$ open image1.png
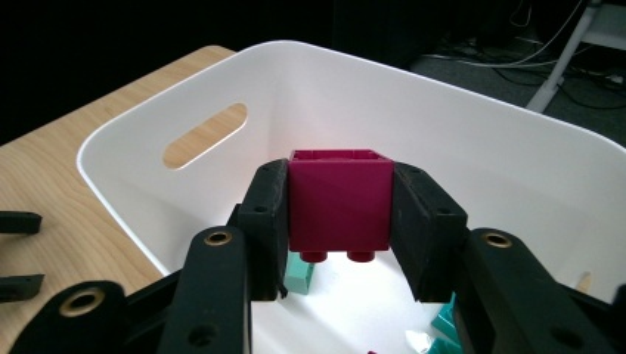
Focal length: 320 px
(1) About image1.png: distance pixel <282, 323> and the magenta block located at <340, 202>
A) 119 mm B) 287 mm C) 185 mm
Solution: C
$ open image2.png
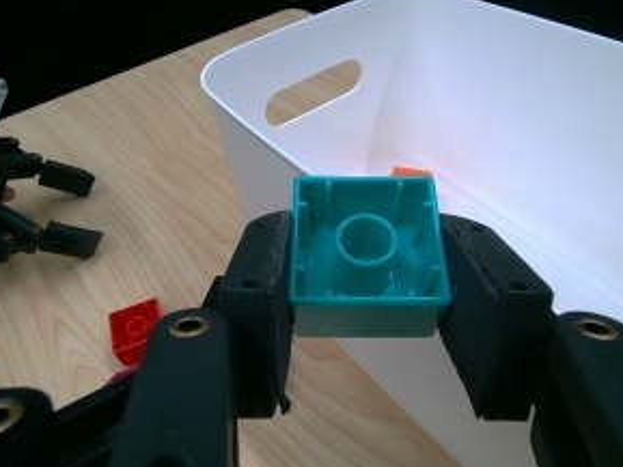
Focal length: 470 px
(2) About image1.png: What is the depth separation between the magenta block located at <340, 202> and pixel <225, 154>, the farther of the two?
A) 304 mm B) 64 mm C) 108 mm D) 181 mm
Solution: D
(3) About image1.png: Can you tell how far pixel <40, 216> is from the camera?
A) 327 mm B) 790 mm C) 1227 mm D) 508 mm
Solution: A
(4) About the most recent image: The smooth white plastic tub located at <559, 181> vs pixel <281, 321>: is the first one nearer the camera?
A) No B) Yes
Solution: A
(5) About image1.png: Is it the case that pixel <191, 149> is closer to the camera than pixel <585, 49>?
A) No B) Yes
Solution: B
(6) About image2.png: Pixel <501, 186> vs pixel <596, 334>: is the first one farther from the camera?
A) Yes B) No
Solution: A
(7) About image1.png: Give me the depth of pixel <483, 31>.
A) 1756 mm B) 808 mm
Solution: A
